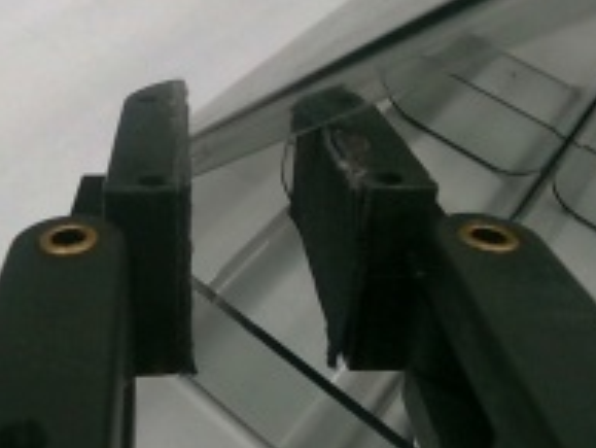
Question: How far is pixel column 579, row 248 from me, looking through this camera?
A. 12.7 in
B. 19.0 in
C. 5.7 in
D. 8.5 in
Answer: D. 8.5 in

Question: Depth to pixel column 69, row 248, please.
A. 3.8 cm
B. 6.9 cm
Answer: B. 6.9 cm

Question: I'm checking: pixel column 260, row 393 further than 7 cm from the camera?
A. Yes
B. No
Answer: A. Yes

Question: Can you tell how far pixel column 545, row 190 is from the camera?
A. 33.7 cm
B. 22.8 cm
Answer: B. 22.8 cm

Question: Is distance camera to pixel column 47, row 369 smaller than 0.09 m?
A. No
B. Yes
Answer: B. Yes

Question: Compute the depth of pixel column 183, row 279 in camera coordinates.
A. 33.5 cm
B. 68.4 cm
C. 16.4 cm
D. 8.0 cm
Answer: D. 8.0 cm

